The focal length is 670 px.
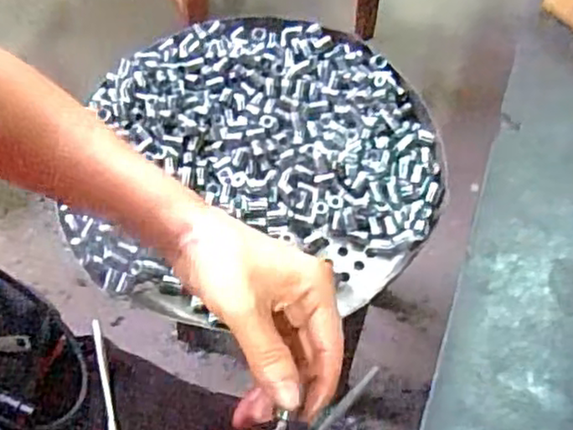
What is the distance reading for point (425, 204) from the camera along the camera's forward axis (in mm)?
657

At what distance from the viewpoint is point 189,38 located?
76.6 centimetres

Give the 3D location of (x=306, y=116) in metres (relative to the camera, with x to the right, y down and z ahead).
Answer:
(0.020, -0.106, 0.717)

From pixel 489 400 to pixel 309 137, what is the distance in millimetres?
389

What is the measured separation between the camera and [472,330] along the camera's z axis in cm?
38.9

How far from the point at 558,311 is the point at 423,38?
105.2cm

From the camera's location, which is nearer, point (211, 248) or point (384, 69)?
point (211, 248)

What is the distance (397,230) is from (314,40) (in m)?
0.243

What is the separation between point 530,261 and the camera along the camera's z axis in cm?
41.4

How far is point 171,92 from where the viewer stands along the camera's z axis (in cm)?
72.3

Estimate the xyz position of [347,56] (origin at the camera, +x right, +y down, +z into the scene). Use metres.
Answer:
(0.066, -0.177, 0.744)

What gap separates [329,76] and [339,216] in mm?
166

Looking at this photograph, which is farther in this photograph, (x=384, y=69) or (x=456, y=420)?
(x=384, y=69)

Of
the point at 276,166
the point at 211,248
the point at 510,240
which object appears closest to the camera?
the point at 211,248

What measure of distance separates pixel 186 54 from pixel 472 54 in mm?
773

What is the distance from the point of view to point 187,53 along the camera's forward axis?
76.3 centimetres

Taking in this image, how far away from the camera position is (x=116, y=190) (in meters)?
0.368

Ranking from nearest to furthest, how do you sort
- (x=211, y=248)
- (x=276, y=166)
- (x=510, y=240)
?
(x=211, y=248) → (x=510, y=240) → (x=276, y=166)

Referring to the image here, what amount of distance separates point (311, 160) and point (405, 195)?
0.331 feet

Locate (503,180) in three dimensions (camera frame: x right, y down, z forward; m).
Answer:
(0.140, -0.023, 0.449)

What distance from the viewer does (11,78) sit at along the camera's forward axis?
37.4 cm

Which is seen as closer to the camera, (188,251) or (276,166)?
(188,251)

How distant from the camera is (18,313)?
1.458 feet
